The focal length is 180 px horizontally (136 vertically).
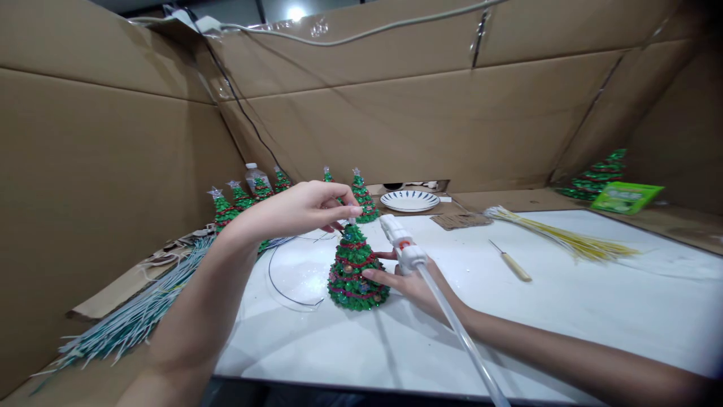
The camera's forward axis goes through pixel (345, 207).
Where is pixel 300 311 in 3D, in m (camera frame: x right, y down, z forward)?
(-0.069, 0.210, 0.270)

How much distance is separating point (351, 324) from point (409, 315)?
8.1cm

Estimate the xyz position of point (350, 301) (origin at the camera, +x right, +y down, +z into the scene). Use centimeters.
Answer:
(0.8, 18.1, 25.8)

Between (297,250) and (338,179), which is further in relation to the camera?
(338,179)

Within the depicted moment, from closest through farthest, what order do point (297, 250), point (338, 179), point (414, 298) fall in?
point (414, 298)
point (297, 250)
point (338, 179)

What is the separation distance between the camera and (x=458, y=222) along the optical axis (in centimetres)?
44.9

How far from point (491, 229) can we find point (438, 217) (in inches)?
4.63

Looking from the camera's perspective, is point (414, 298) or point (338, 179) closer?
point (414, 298)

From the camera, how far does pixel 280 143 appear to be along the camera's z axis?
0.61 metres

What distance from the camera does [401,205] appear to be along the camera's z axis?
1.885ft

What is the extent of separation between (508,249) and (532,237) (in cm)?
8.3

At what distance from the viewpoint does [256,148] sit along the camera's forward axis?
613 mm

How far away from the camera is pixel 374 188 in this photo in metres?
0.77

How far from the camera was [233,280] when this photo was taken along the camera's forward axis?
6.78 inches

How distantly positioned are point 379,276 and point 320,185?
0.17m

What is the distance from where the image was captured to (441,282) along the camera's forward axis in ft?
0.69

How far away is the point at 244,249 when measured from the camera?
0.14m

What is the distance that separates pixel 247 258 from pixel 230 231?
0.142 ft

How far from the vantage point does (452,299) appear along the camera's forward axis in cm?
20.1

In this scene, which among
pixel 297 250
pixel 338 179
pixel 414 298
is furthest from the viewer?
pixel 338 179

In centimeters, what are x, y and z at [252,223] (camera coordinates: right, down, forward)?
(-7.2, 1.7, 13.8)

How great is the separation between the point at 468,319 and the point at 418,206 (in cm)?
42.5
